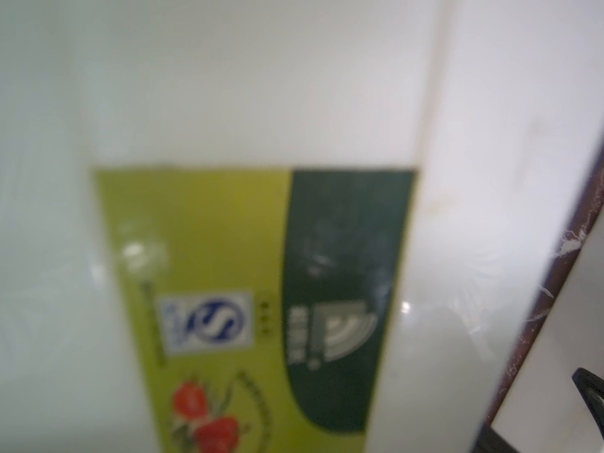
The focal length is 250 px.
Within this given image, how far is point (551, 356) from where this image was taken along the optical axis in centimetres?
29.4

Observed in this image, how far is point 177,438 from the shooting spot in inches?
2.35

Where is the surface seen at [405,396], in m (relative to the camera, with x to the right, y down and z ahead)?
(0.075, 0.116, 0.188)

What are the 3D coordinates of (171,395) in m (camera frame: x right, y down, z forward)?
(-0.065, 0.078, 0.123)

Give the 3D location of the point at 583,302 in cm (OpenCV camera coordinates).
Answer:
(30.8, 7.8, 28.9)

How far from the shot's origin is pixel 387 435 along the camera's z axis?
3.21 inches

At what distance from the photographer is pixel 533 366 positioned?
0.954 feet

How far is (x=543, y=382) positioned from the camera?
0.299 metres

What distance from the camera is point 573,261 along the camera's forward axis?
0.904 feet

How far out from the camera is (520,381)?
29.2 centimetres

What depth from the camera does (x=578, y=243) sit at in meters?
0.272

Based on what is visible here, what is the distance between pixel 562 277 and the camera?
27.7 centimetres
